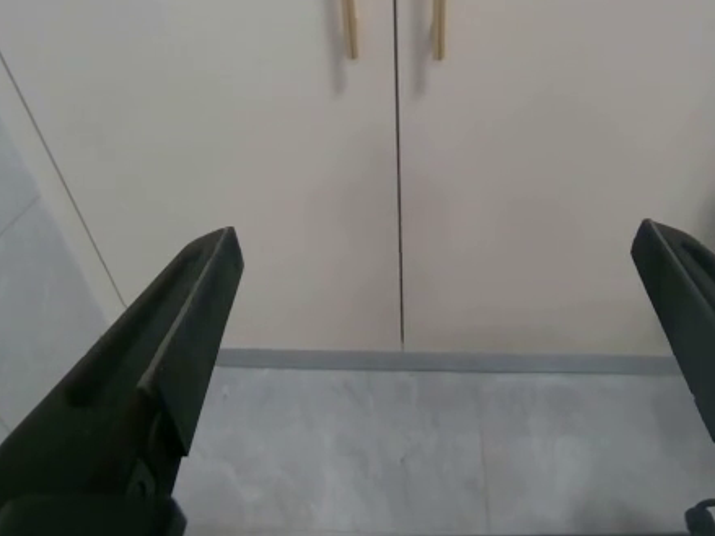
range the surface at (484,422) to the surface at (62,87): 27 inches
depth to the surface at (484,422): 32 inches
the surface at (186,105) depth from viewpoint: 22 inches
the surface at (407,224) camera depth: 25 inches
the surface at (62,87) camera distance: 22 inches
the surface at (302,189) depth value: 24 inches
